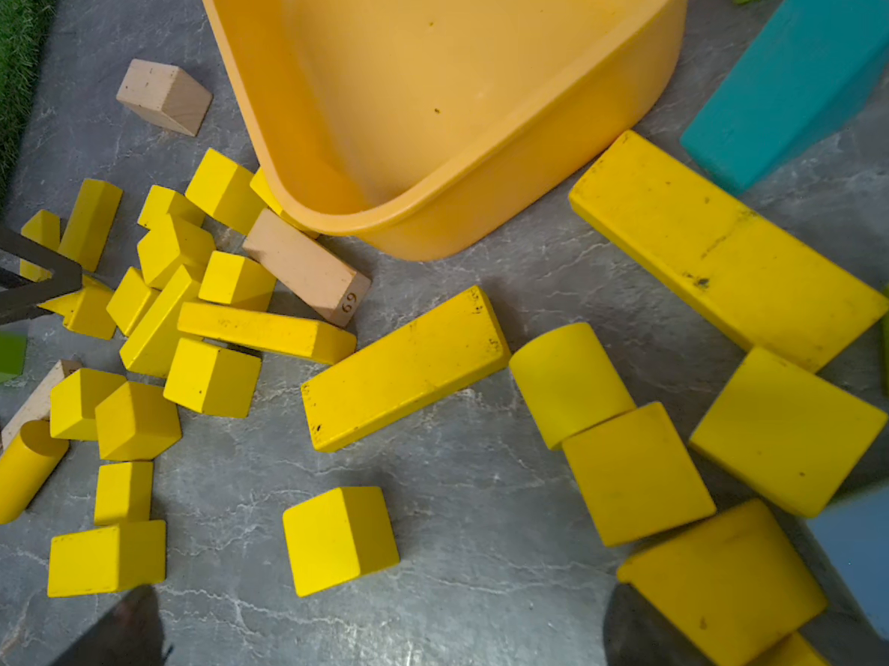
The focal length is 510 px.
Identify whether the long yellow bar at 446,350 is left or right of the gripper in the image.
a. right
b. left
a.
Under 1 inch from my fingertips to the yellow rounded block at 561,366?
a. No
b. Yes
a.
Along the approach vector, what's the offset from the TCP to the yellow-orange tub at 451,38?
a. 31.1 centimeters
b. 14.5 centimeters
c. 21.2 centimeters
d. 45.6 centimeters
c.
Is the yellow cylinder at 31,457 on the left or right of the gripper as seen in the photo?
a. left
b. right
a.
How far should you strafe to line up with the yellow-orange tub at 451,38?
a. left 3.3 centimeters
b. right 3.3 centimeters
b.
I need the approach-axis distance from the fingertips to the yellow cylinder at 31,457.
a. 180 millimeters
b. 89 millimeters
a.
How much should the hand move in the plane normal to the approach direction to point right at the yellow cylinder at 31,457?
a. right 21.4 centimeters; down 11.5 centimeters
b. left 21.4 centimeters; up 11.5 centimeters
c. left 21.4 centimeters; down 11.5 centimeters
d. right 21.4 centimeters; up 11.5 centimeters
c.
